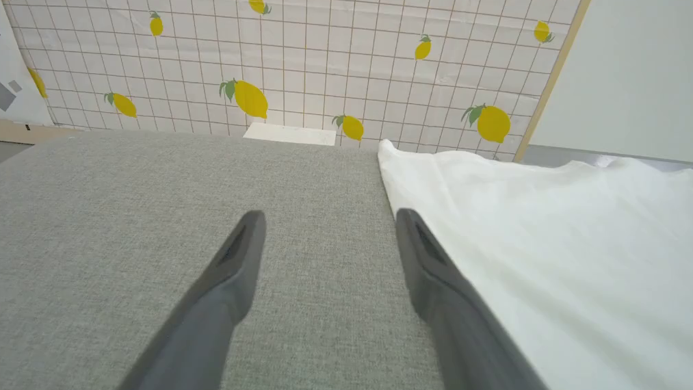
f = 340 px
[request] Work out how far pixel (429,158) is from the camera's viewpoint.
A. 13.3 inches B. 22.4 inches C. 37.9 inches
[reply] A
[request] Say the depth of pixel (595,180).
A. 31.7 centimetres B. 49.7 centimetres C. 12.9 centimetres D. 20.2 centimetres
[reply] A
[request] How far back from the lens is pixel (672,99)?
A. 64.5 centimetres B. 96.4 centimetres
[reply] B
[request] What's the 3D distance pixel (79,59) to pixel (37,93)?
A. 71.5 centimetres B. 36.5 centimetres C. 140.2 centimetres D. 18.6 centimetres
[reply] D
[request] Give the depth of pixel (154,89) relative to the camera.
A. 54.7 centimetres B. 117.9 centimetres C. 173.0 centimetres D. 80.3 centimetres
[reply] D
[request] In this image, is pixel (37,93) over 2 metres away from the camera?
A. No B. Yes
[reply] A
